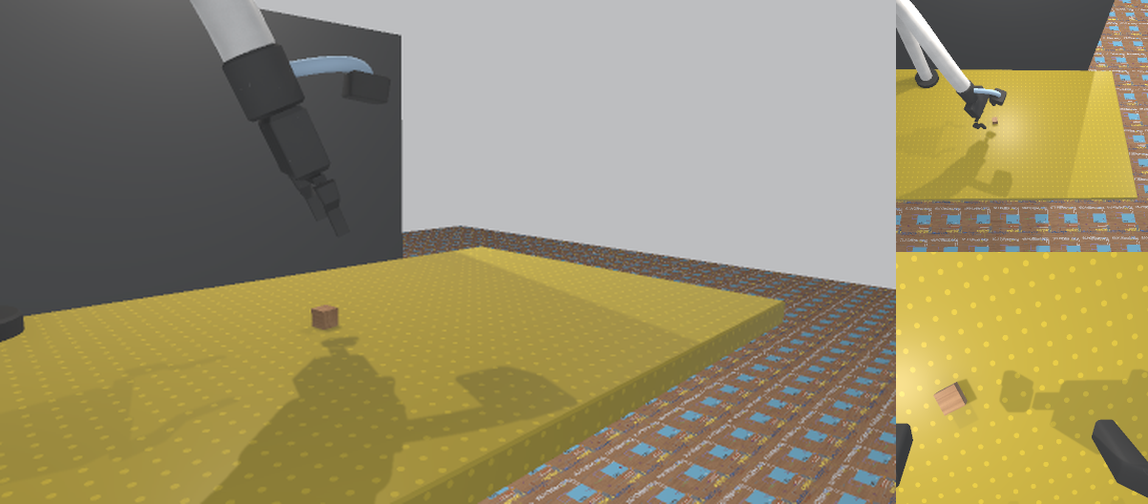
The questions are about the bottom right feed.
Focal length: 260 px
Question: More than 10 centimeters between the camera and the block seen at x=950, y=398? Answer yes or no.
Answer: yes

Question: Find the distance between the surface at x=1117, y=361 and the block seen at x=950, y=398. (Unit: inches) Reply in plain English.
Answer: The estimated distance from the block seen at x=950, y=398 to the surface at x=1117, y=361 is 5.6 inches.

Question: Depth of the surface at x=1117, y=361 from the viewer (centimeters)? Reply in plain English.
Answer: The camera sees the surface at x=1117, y=361 at a depth of 23.7 centimeters.

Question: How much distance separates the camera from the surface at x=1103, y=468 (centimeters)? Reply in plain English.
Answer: Measured from the camera, the surface at x=1103, y=468 is 24.4 centimeters away.

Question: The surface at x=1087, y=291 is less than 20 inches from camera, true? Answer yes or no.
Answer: yes

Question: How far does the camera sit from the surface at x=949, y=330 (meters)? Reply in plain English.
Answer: The surface at x=949, y=330 appears at a camera distance of 0.215 meters.

